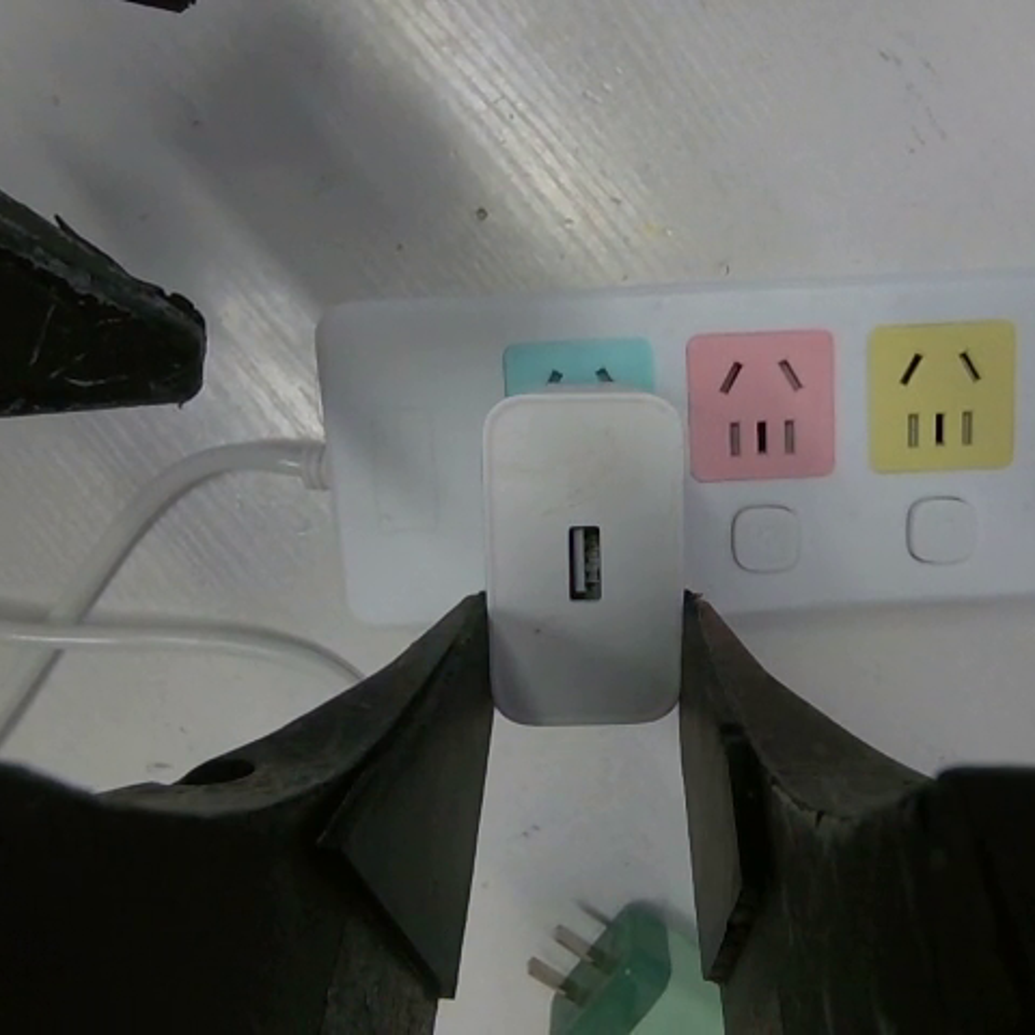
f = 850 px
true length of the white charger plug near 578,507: 5.3 centimetres
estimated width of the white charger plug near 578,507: 3.1 centimetres
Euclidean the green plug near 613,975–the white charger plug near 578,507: 15.9 centimetres
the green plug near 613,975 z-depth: 22.9 centimetres
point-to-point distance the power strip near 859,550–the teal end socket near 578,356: 8.1 centimetres
